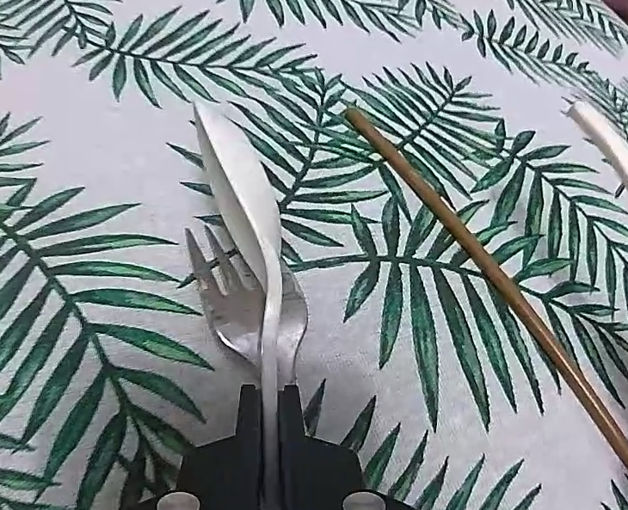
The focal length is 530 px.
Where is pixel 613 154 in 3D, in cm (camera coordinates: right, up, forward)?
(9.2, 3.1, 14.1)

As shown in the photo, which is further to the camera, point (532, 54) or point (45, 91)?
point (532, 54)

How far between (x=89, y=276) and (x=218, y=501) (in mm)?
97

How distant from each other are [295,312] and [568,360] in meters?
0.101

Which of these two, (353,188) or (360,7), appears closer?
(353,188)

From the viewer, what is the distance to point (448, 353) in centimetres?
16.5

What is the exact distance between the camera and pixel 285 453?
9.7 cm

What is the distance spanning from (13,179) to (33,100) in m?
0.045

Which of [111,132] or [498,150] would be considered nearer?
[111,132]

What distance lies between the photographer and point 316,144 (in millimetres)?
206

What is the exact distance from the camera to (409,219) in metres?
0.194

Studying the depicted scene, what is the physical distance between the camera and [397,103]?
23.1 centimetres

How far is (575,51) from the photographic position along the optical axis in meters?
0.322

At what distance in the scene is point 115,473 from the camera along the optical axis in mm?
123

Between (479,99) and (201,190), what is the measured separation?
15.1 cm

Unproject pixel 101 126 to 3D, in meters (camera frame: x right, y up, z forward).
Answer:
(-0.082, 0.050, 0.189)

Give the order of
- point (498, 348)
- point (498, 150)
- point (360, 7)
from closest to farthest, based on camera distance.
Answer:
1. point (498, 348)
2. point (498, 150)
3. point (360, 7)

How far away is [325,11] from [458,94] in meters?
0.087

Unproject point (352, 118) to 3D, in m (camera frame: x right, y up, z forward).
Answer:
(0.016, 0.057, 0.216)

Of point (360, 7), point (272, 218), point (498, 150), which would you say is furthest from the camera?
point (360, 7)

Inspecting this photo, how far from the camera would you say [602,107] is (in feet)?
0.929

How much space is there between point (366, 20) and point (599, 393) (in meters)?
0.221

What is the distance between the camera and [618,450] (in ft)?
0.515
